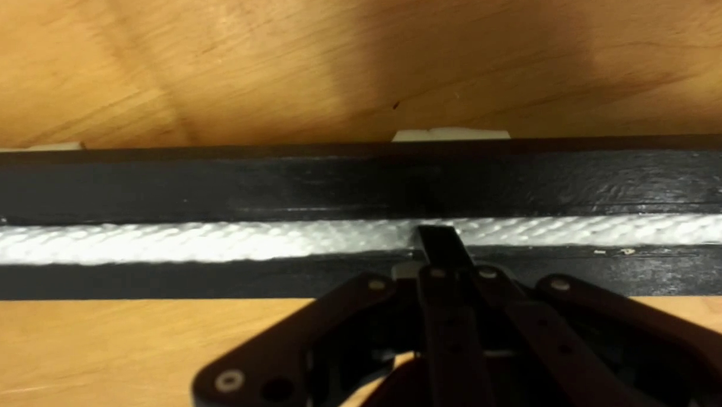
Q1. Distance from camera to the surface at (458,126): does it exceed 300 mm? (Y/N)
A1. N

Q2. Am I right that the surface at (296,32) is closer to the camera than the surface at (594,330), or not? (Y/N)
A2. N

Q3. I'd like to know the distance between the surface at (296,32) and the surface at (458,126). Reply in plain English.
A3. The estimated distance from the surface at (458,126) to the surface at (296,32) is 85 mm.

